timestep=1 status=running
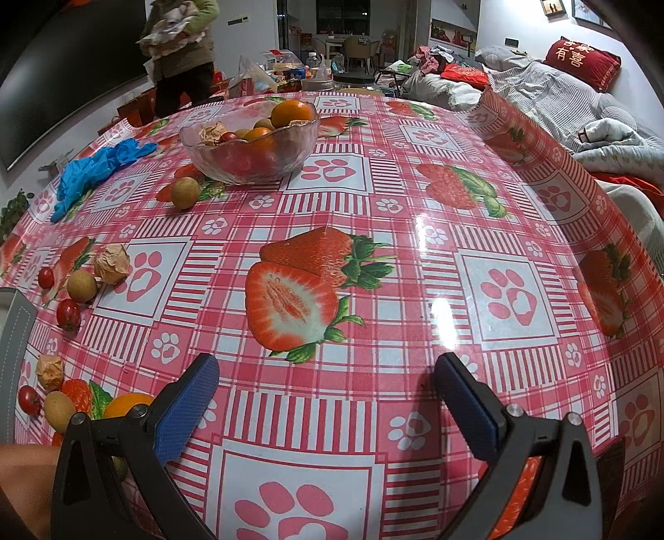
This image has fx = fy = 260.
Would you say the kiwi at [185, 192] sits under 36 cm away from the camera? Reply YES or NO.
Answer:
YES
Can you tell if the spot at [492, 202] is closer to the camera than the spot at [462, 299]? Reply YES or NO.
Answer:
NO
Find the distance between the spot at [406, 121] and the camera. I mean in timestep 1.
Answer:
About 30.7 cm
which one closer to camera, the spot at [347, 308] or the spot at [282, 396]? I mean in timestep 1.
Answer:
The spot at [282, 396]
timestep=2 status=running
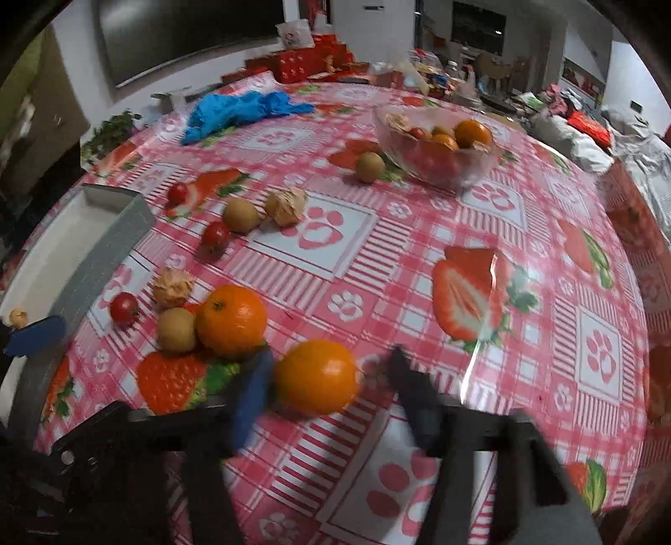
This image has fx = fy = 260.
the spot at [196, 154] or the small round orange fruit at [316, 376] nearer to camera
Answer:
The small round orange fruit at [316, 376]
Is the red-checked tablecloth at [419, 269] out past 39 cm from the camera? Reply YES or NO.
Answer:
NO
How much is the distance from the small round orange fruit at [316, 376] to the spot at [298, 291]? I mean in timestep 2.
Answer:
About 6.6 cm
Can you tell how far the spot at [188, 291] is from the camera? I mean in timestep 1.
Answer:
About 13.9 cm
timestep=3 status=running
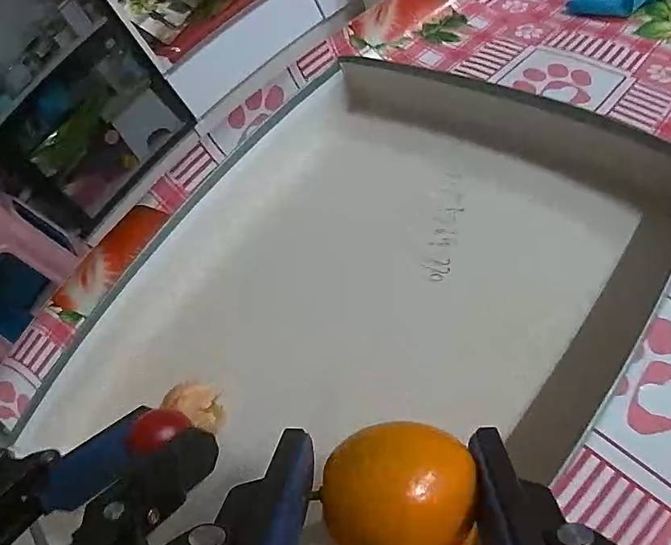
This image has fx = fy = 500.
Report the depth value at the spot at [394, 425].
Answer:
About 10.3 cm
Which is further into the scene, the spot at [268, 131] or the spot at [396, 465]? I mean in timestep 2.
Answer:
The spot at [268, 131]
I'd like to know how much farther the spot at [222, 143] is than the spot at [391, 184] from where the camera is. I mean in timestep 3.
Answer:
About 3.9 cm
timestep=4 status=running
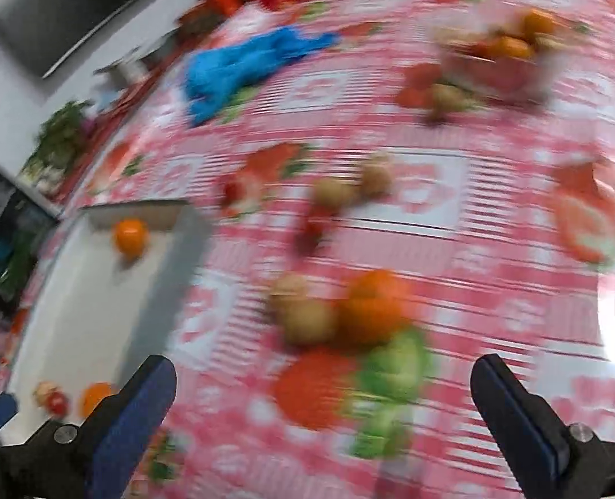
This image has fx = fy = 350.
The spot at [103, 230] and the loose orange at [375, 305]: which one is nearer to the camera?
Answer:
The loose orange at [375, 305]
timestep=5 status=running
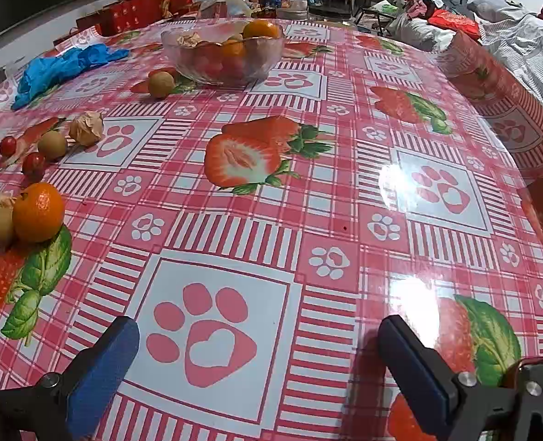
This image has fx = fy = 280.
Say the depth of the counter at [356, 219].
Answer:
About 15.2 cm
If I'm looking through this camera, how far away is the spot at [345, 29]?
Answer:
About 44.2 cm
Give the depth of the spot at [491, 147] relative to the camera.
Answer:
About 21.8 cm
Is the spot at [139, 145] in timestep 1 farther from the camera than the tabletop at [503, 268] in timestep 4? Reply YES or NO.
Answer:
YES
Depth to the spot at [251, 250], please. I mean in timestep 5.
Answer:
About 13.6 cm
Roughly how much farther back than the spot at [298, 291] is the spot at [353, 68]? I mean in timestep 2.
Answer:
About 174.3 cm
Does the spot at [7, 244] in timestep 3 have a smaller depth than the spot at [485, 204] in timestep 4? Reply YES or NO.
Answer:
NO
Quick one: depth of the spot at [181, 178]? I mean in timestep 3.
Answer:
About 27.7 cm
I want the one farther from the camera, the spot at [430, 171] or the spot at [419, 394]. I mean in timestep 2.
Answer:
The spot at [430, 171]
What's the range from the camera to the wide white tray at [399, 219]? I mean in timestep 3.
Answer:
About 22.7 cm
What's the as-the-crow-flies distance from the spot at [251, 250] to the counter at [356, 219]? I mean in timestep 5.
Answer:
About 6.1 cm
